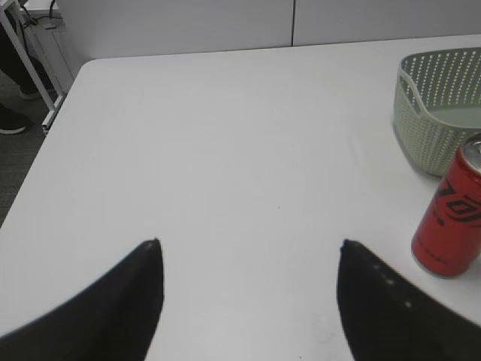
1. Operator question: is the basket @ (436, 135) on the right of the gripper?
Yes.
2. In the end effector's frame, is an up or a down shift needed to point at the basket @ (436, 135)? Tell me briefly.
It's down.
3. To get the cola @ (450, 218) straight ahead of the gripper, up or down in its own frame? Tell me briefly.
Go down.
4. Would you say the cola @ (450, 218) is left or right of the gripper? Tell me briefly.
I'm going with right.
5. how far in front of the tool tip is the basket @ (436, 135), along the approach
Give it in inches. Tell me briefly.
Around 11.4 inches forward.
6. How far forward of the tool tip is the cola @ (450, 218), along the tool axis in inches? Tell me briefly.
Approx. 6.8 inches.
